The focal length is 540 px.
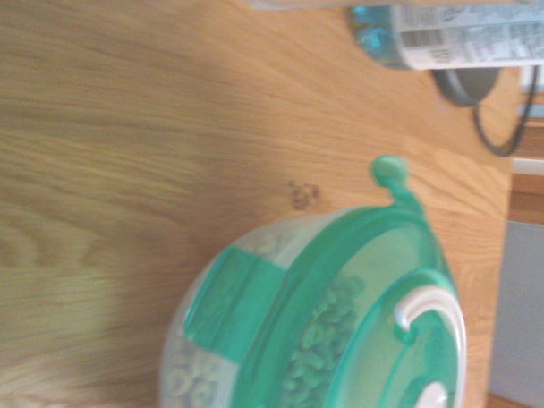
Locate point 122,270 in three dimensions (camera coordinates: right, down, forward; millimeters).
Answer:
(-65, 29, 236)

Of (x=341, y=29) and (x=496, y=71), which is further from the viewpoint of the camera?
(x=496, y=71)

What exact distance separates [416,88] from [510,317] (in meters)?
1.91

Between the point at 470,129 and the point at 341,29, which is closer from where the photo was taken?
the point at 341,29

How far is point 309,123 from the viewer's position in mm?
320

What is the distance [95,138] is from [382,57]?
0.660ft

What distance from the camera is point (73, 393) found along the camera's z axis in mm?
227

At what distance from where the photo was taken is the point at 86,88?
212 millimetres

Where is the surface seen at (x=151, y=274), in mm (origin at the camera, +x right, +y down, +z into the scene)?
(-55, 32, 248)

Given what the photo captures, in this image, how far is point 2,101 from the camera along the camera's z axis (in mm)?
190

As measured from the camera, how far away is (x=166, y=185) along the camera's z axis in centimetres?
24.8

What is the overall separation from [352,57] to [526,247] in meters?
1.95

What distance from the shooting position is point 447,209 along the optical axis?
0.48m

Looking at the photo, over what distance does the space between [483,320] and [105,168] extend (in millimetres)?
499

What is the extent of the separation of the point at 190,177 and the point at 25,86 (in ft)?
0.28

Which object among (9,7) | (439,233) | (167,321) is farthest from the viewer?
(439,233)

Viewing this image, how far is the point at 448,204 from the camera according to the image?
48.4 cm

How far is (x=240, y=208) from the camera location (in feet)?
0.94

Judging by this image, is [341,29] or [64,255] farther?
[341,29]

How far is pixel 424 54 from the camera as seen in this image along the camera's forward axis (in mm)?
319

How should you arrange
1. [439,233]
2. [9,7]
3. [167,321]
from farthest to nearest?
[439,233] > [167,321] > [9,7]

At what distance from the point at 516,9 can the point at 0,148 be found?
9.56 inches

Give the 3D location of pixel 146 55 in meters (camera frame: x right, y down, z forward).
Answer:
(-0.053, -0.063, 0.231)
